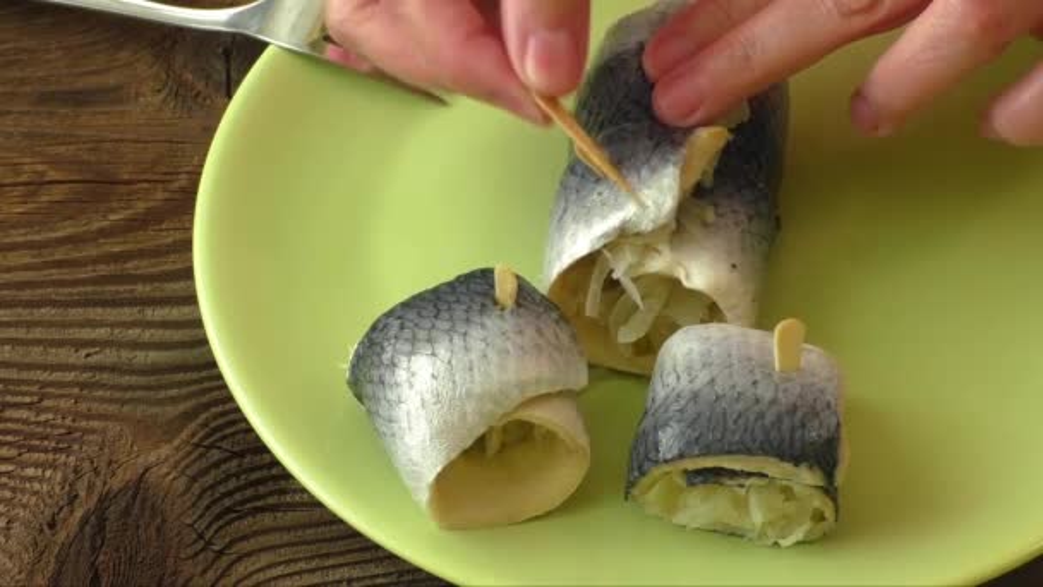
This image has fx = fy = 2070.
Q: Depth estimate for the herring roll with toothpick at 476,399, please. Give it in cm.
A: 45.6cm
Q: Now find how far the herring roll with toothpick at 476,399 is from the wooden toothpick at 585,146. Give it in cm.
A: 6.2cm
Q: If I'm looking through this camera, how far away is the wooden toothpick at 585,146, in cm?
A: 46.4cm
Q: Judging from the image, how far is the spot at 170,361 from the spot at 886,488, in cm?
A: 18.4cm
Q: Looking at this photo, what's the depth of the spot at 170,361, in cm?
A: 52.8cm
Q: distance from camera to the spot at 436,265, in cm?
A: 52.7cm
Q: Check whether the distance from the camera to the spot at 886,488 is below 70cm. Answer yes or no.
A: yes
